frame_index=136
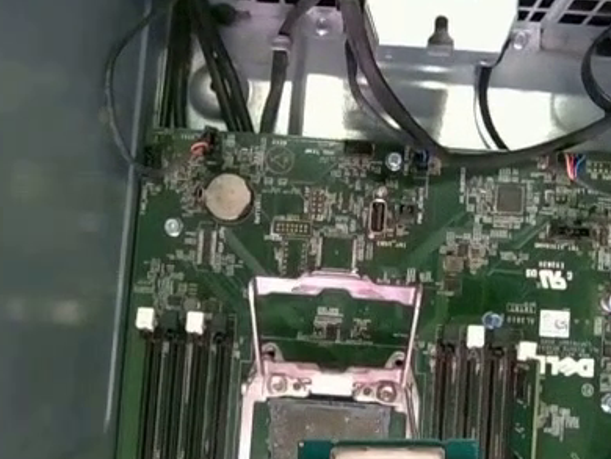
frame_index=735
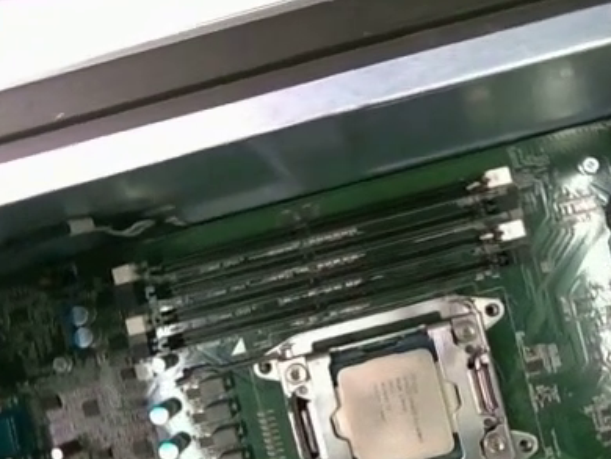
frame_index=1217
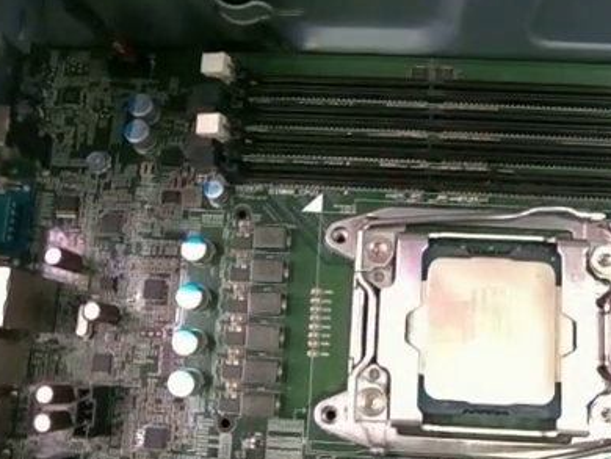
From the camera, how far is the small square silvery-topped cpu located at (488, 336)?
The depth at the small square silvery-topped cpu located at (488, 336) is 18.0 cm.
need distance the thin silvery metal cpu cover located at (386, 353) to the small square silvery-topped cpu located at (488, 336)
The distance of the thin silvery metal cpu cover located at (386, 353) from the small square silvery-topped cpu located at (488, 336) is about 3.1 cm.
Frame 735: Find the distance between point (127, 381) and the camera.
Point (127, 381) lies at roughly 25.8 cm from the camera.
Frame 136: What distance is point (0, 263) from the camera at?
Along the camera's viewing axis, point (0, 263) is 18.0 cm out.
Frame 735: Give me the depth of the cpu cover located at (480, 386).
The photo places the cpu cover located at (480, 386) at a depth of 23.6 cm.
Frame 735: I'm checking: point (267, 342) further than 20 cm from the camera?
yes
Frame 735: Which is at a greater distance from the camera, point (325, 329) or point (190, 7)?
Of the two, point (325, 329) and point (190, 7), the farther is point (190, 7).
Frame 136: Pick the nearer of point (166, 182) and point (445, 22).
When point (166, 182) and point (445, 22) are compared by distance to the camera, the closer is point (445, 22).
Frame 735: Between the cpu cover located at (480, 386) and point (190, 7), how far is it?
Point (190, 7) and the cpu cover located at (480, 386) sit about 20.9 cm from each other.
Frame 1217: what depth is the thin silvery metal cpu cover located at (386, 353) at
From where the picture was taken, the thin silvery metal cpu cover located at (386, 353) is about 18.4 cm away.
